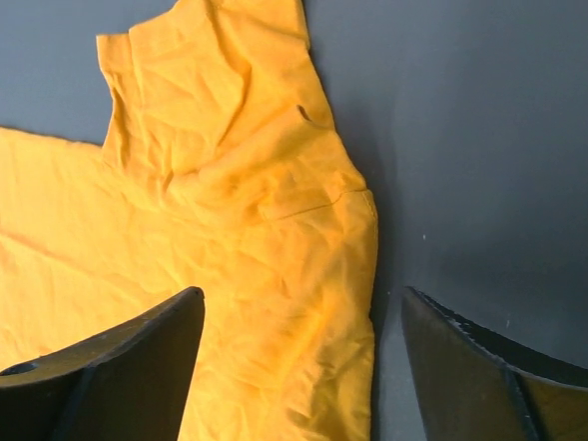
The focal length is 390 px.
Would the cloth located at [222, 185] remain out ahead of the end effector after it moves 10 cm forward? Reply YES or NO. NO
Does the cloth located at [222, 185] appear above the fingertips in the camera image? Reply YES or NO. YES
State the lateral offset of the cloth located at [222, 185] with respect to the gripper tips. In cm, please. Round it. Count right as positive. -4
